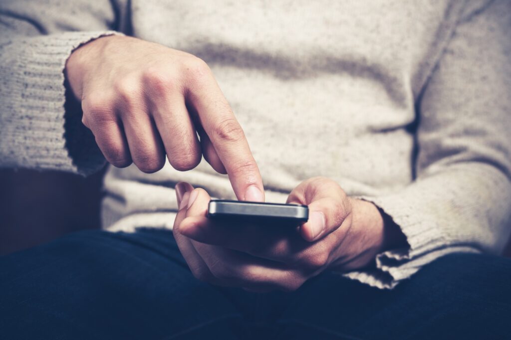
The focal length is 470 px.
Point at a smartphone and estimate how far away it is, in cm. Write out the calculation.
Pixel: (257, 212)
Edge pixels: (207, 209), (307, 215)
Size in the image = √((307 − 207)² + (215 − 209)²) = 100 px
Physical size ≈ 5.9 cm
Distance = focal length × physical size / size in the image = 470 × 5.9 / 100 = 27.7 cm
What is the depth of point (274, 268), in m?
0.343
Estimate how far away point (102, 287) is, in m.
0.381
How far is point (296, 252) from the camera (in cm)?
33.1
